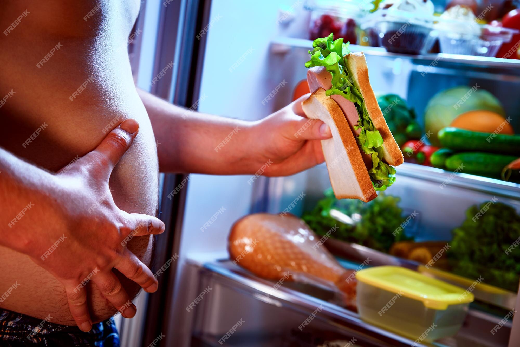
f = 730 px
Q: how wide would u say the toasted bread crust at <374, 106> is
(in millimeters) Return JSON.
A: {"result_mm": 12}
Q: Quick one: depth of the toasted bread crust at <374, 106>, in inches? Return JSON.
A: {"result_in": 27.7}
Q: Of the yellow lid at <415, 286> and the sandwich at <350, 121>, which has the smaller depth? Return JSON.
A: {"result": "sandwich"}
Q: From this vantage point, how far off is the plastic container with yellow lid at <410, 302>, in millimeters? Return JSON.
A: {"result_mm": 953}
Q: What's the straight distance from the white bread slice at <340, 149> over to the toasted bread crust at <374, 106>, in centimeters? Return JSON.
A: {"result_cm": 6.3}
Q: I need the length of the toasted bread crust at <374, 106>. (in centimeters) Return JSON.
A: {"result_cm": 11.6}
